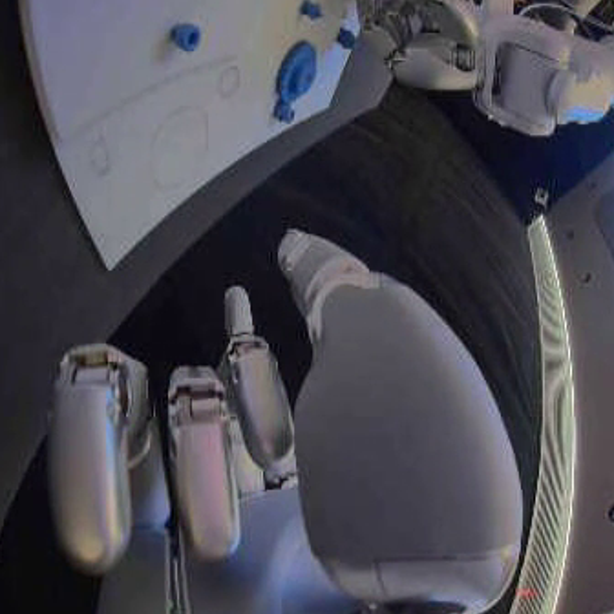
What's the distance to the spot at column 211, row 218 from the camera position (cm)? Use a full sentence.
In this image, the depth of the spot at column 211, row 218 is roughly 30.7 centimetres.
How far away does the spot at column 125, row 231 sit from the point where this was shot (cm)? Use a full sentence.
The distance from the camera to the spot at column 125, row 231 is 17.1 centimetres.
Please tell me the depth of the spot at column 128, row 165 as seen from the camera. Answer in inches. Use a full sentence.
In camera coordinates, the spot at column 128, row 165 has a depth of 5.5 inches.
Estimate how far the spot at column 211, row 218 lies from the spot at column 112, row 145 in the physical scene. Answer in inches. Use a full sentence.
In the real scene, the spot at column 112, row 145 and the spot at column 211, row 218 are separated by 7.4 inches, point to point.
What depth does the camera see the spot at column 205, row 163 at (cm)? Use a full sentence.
The spot at column 205, row 163 lies at roughly 22.1 centimetres from the camera.
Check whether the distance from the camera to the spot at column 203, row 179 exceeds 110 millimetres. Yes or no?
Yes
